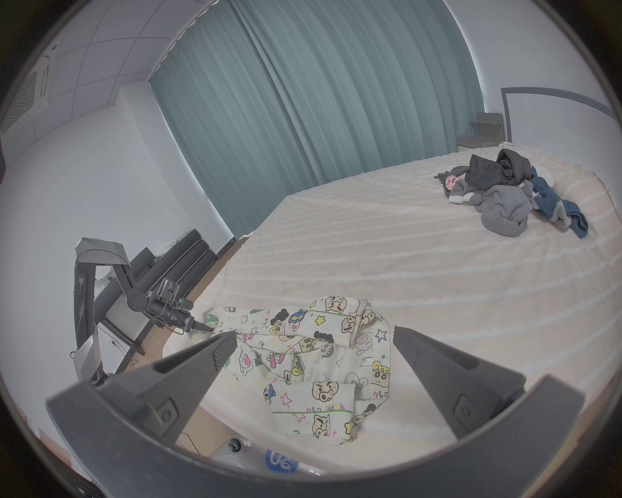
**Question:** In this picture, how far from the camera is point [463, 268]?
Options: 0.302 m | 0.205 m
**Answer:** 0.302 m

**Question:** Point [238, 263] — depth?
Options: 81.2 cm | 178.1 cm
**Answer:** 81.2 cm

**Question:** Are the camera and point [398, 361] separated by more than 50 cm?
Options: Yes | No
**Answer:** No

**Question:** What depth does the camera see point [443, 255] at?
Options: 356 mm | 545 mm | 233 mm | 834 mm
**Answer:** 356 mm

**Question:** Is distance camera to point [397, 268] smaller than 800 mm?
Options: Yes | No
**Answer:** Yes

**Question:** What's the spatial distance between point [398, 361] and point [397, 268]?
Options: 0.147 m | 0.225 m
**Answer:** 0.225 m

